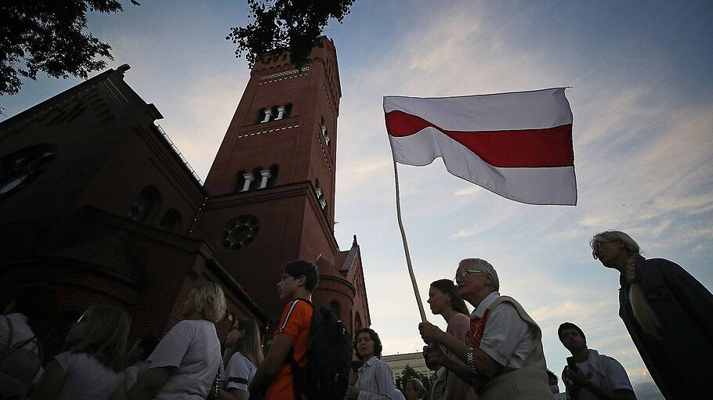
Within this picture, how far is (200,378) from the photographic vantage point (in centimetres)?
262

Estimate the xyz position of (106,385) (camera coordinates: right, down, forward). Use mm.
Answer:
(-1614, 1197, 2342)

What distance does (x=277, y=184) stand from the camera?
17.5m

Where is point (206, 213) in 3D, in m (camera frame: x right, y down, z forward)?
(-6.91, 0.61, 16.72)

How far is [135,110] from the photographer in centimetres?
1391

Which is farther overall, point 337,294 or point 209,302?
point 337,294

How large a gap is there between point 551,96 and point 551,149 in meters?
0.76

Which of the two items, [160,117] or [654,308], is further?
[160,117]

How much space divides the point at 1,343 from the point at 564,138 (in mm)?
5458

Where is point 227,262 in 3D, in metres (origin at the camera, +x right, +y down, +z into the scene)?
(-5.21, 2.53, 14.68)

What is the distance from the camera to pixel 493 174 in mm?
4121

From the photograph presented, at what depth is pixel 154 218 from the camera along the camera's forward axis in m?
13.6

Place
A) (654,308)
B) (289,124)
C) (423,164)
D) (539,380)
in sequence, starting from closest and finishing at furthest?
(539,380), (654,308), (423,164), (289,124)

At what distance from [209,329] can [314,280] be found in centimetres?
88

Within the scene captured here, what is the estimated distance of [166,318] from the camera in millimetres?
8117

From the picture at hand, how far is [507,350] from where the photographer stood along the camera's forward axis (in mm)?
2096

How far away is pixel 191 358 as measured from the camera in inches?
103

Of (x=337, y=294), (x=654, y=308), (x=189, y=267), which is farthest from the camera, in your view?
(x=337, y=294)

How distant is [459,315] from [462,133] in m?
2.20

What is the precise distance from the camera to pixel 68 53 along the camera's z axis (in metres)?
9.70

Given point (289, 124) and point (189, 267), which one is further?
point (289, 124)

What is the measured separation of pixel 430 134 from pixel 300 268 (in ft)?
7.95

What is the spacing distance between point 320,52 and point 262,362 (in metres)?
27.3
